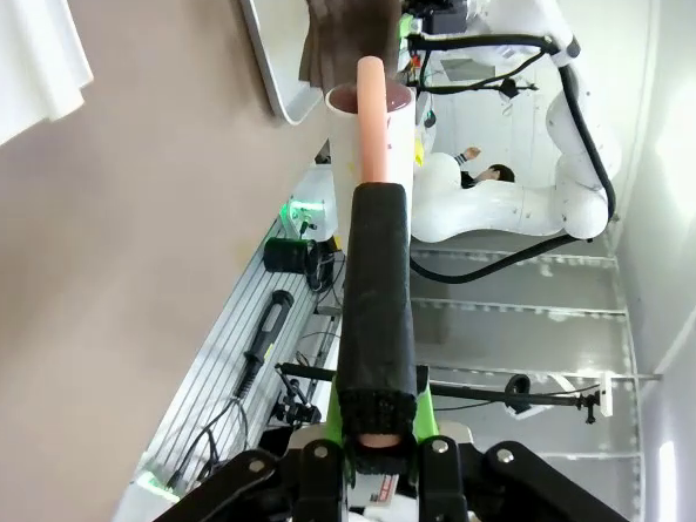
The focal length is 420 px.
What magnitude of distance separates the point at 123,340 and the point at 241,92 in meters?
0.36

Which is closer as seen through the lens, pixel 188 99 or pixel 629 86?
pixel 188 99

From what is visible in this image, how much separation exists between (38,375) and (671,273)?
10.822 ft

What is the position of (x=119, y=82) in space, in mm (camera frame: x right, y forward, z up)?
(-218, 341, 172)

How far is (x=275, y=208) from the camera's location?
2.179 feet

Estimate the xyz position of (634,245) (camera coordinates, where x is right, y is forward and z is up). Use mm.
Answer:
(2557, 3198, 161)

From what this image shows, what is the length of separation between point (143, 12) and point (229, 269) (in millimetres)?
341

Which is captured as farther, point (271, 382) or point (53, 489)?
point (271, 382)

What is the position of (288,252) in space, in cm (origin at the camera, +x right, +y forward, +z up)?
(-13.2, 92.5, 1.8)

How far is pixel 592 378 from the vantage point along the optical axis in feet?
8.79

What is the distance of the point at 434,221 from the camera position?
2.849 feet

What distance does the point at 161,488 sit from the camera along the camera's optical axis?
1.826ft

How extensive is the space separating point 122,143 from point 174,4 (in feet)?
0.59

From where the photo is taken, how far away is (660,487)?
1.94m

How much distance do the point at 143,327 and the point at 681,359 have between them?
9.803ft

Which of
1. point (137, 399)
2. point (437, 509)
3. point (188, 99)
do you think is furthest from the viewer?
point (188, 99)

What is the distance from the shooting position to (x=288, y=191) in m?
0.70

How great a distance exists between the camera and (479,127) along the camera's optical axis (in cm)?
354.0

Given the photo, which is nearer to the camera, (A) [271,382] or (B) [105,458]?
(B) [105,458]

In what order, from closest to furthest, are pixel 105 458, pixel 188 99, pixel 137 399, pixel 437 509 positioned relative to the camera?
pixel 437 509
pixel 105 458
pixel 137 399
pixel 188 99

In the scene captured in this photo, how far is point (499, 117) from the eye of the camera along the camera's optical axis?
3417 millimetres

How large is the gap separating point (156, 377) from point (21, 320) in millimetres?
186

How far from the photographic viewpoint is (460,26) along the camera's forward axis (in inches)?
18.38
